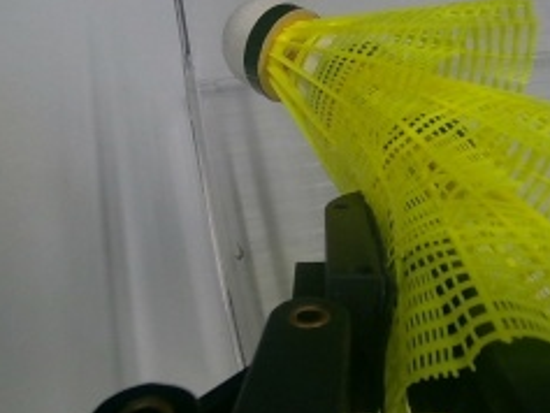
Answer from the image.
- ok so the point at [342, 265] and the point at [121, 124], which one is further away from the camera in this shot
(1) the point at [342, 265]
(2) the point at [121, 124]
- (2)
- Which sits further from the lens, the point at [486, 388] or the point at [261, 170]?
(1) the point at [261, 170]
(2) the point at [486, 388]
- (1)
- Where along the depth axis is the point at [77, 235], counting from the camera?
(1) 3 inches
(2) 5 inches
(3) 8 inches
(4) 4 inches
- (3)
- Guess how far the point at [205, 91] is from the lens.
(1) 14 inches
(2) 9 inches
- (2)
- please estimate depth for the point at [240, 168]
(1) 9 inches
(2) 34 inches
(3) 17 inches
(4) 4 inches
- (1)
